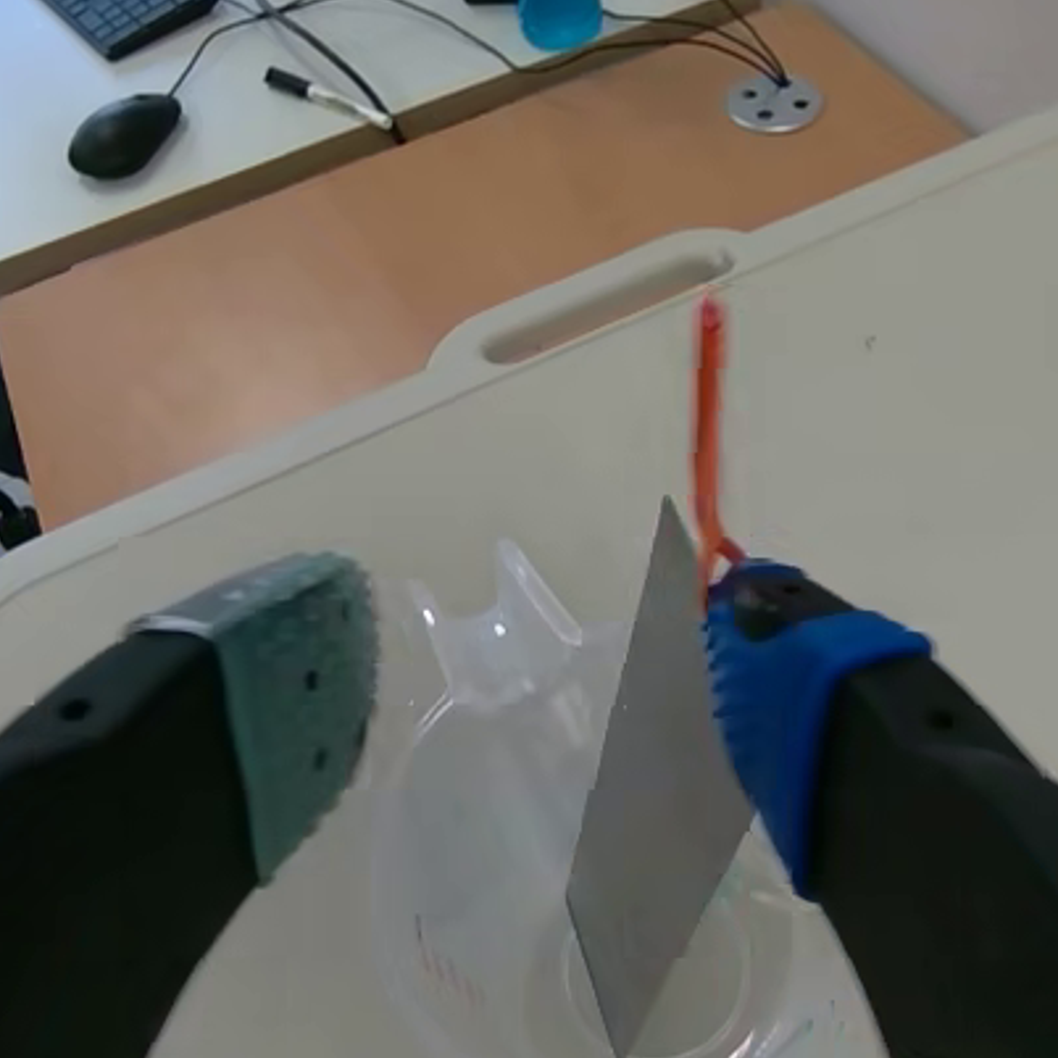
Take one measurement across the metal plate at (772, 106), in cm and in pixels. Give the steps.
Real span ≈ 7.3 cm
Edges: (727, 105), (822, 105)
Span in pixels = 822 − 727 = 95 px
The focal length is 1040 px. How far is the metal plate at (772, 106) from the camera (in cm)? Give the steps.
Distance = focal length × real span / span in pixels = 1040 × 7.3 / 95 = 79.9 cm
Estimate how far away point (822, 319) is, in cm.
36.9
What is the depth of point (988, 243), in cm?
38.4
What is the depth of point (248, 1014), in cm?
25.4
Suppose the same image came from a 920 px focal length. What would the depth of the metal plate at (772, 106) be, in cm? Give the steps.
Distance = focal length × real span / span in pixels = 920 × 7.3 / 95 = 70.7 cm
